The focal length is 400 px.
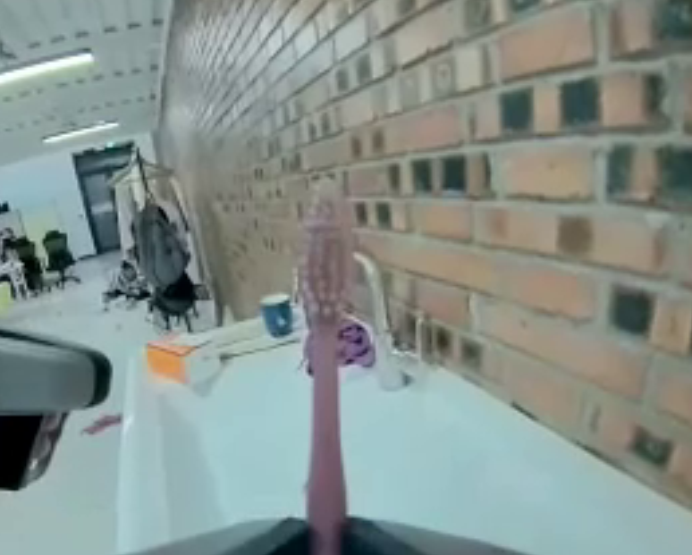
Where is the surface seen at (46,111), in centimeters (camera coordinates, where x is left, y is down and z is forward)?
(390.6, -232.5, 450.7)

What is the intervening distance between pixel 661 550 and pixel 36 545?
199.7 cm

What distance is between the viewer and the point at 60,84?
4167mm

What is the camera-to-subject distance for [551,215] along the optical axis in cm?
39.2

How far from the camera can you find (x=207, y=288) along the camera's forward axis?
3.119m

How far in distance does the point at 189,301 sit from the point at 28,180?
15.176 ft

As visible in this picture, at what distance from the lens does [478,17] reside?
407mm

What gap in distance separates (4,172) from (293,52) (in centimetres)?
653.0

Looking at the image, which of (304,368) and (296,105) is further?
(296,105)

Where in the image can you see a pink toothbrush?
(323, 435)

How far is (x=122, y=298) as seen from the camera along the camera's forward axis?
4439 millimetres

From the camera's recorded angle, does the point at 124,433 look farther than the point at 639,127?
Yes

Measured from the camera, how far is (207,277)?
311.6 centimetres

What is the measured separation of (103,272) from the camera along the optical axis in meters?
5.408

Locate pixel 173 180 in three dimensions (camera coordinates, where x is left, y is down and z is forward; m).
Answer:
(1.268, -0.738, 2.850)

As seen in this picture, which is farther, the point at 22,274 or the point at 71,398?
the point at 22,274

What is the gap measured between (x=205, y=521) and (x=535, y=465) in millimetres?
402

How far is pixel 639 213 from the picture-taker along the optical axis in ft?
1.006
